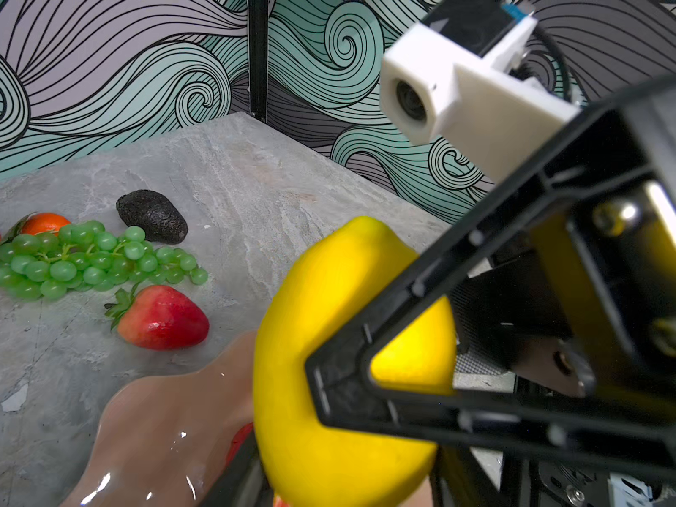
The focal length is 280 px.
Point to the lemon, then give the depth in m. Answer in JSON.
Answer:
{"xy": [322, 328], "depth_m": 0.071}

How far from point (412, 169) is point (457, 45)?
0.541m

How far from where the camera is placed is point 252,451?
7.4 centimetres

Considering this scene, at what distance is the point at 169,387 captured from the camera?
224 mm

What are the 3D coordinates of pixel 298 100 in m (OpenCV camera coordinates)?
(-0.092, -0.340, 0.692)

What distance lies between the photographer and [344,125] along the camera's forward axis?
0.659m

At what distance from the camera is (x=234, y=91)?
27.26 inches

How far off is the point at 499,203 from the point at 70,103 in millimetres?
639

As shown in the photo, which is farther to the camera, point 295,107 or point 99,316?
point 295,107

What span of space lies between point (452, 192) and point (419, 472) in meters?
0.594

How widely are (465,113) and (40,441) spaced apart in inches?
14.34

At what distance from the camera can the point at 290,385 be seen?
6.9 cm

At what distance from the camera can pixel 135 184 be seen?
45.6 centimetres

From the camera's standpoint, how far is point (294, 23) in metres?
0.612

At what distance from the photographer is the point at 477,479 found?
62mm

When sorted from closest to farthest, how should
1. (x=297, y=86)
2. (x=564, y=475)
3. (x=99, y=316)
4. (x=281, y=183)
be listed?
(x=564, y=475), (x=99, y=316), (x=281, y=183), (x=297, y=86)

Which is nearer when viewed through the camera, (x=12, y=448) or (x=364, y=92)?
(x=12, y=448)

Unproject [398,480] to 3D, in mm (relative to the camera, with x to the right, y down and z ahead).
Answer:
(15, 53, 69)
